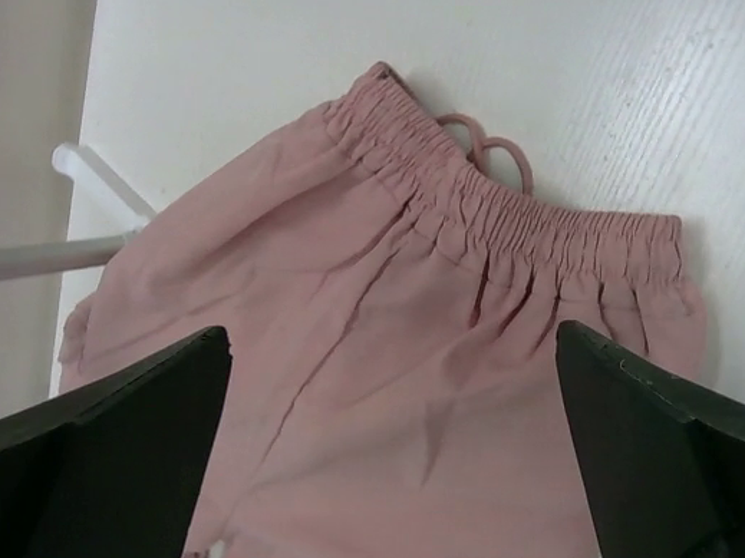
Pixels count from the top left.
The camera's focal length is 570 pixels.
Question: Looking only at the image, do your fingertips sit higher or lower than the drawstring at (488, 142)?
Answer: The fingertips are lower in the image.

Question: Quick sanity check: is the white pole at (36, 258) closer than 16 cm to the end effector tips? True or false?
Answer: False.

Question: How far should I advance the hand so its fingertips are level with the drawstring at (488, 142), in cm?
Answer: Close to 17.3 cm.

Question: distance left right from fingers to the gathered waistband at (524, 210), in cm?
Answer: My estimate is 6.4 cm to the right.

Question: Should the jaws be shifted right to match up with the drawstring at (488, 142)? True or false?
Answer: True.

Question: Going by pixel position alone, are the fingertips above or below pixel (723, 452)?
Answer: In the photo, the fingertips are above pixel (723, 452).

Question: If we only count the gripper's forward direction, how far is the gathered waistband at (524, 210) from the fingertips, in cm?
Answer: Approx. 12.8 cm.

